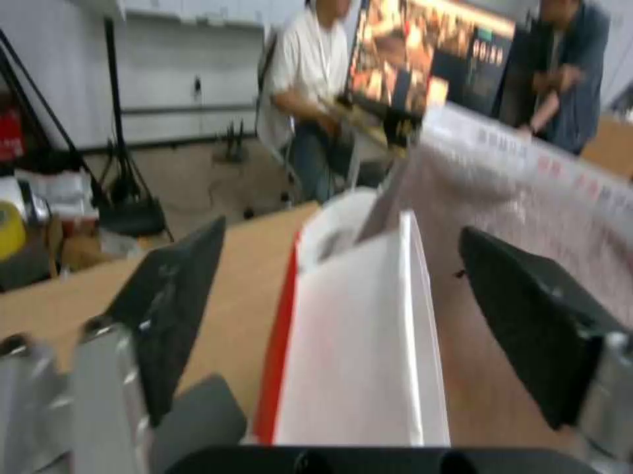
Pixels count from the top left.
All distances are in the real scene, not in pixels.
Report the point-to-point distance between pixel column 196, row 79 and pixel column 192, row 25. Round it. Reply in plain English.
roughly 0.3 metres
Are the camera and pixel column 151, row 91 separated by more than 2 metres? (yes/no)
yes
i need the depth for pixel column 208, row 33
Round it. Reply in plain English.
The depth is 2.6 metres.
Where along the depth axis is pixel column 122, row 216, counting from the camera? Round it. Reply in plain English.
Around 1.7 metres.
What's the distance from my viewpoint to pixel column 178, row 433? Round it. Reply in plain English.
That's 0.4 metres.
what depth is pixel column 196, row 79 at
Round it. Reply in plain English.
2.7 metres or so.
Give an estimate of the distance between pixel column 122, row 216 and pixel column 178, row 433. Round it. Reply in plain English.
Best guess: 1.6 metres.
